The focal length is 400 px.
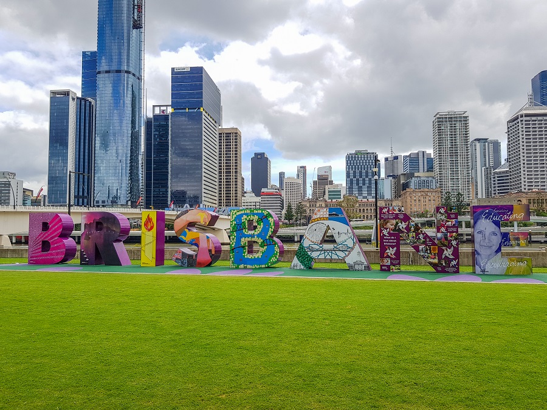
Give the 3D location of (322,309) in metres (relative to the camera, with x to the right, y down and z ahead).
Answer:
(1.37, 2.93, 11.19)

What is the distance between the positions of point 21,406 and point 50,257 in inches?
925

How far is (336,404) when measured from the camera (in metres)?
5.44

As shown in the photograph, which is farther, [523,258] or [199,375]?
[523,258]

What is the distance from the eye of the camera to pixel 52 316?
10492 mm

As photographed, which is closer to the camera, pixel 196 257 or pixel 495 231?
pixel 495 231

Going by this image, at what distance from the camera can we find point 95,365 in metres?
6.88

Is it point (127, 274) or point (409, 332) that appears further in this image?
point (127, 274)

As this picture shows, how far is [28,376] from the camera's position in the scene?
21.1ft

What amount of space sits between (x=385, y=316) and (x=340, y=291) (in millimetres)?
4084

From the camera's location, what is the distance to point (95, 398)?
5.69 metres

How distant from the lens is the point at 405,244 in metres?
45.6

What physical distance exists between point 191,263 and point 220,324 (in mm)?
15366

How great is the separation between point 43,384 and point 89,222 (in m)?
20.5

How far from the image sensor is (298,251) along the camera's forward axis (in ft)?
75.9

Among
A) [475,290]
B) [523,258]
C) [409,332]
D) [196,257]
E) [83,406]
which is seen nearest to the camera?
[83,406]

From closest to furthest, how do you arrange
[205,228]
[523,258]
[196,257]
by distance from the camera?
[523,258] < [196,257] < [205,228]

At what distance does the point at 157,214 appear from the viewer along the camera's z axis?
24359mm

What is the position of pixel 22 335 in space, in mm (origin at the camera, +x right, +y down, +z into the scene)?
(-5443, 2830, 8648)

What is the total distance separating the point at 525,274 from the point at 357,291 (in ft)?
34.7

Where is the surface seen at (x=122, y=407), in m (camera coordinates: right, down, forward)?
(-2.05, 2.75, 5.41)

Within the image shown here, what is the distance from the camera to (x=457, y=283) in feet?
54.4

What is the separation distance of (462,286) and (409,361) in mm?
9874
